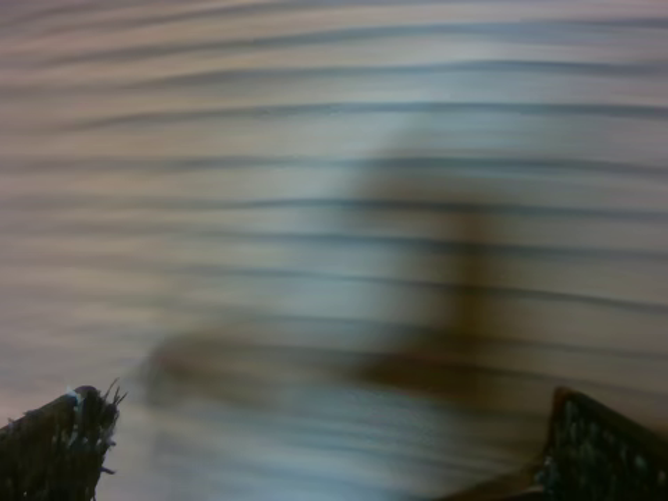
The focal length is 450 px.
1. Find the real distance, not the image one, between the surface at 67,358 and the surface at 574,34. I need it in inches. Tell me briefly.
Straight-line distance, the surface at 67,358 to the surface at 574,34: 6 inches.
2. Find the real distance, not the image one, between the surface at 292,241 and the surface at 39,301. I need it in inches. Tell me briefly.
Straight-line distance, the surface at 292,241 to the surface at 39,301: 3 inches.
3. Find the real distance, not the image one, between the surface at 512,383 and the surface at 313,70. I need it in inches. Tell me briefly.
Straight-line distance, the surface at 512,383 to the surface at 313,70: 3 inches.
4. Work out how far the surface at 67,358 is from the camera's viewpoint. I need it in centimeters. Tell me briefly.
The surface at 67,358 is at a depth of 12 centimeters.
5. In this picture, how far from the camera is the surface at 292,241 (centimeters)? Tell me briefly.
The estimated depth of the surface at 292,241 from the camera is 11 centimeters.
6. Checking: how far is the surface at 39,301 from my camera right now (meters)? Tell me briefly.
The surface at 39,301 sits 0.12 meters from the camera.
